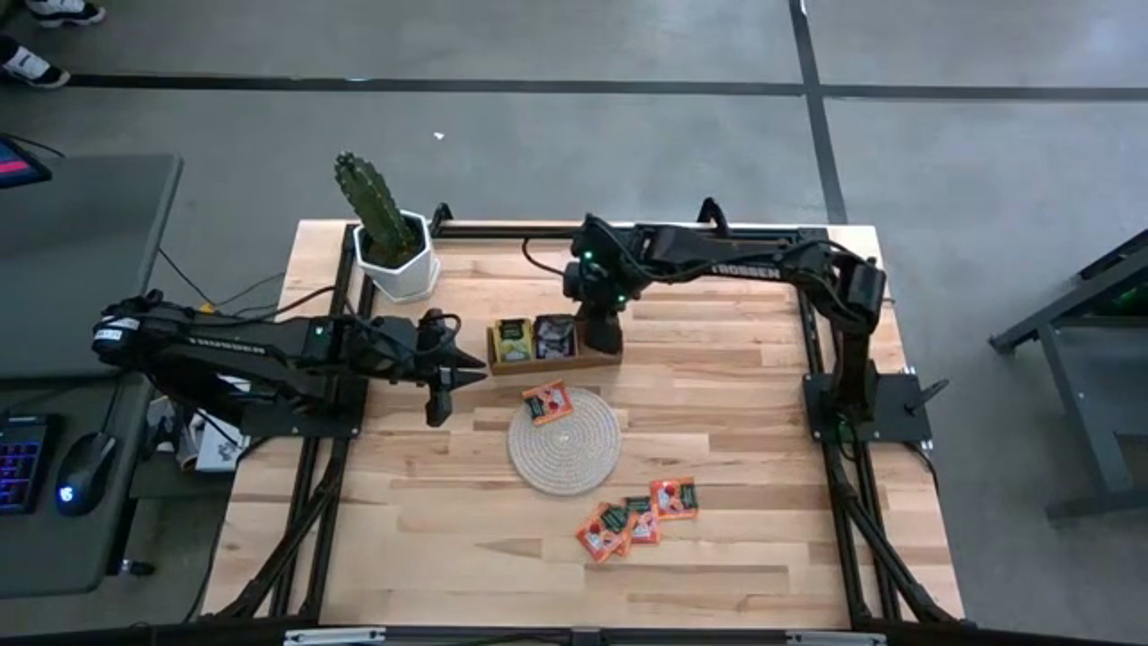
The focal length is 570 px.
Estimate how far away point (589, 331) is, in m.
0.877
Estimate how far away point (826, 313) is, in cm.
71.4
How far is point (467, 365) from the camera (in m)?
0.909
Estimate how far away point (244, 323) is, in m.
0.744
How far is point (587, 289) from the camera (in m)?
0.860
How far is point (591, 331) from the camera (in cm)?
87.6
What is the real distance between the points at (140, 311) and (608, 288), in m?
0.640
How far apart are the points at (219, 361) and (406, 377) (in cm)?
27.0
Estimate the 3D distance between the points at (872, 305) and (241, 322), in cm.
79.9
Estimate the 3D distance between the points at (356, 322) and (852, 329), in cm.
65.1
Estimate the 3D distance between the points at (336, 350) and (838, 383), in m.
0.751
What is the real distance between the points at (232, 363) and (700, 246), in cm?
69.1
